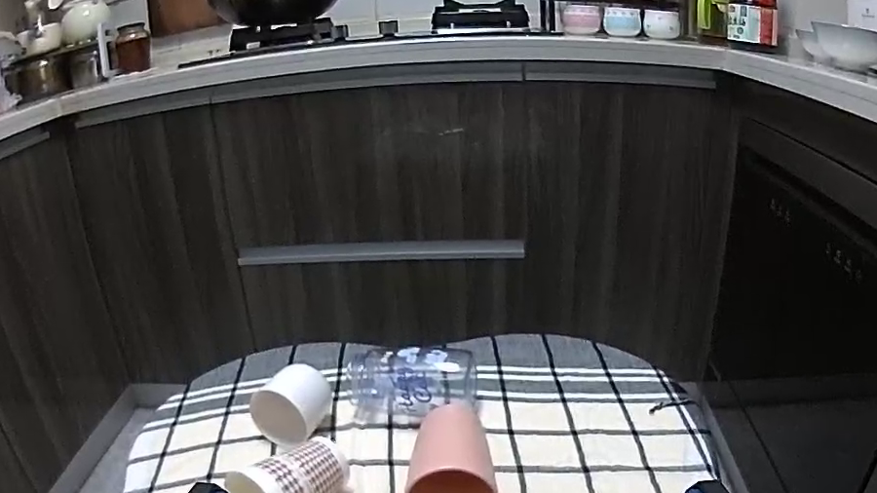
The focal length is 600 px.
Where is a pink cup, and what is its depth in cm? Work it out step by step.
Pixel: (449, 488)
Endpoints: (407, 476), (492, 465)
Size in the image = √((492 - 407)² + (476 - 465)²) = 86 px
True size ≈ 6.6 cm
Distance = focal length · true size / size in the image = 600 · 6.6 / 86 = 46.0 cm
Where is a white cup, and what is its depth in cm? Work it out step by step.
Pixel: (292, 400)
Endpoints: (268, 380), (316, 427)
Size in the image = √((316 - 268)² + (427 - 380)²) = 67 px
True size ≈ 6.5 cm
Distance = focal length · true size / size in the image = 600 · 6.5 / 67 = 58.2 cm
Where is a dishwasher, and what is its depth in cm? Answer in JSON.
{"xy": [828, 285], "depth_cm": 70.9}
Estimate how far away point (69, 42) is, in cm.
133.5
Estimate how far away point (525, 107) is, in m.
1.033
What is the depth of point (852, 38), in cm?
71.4
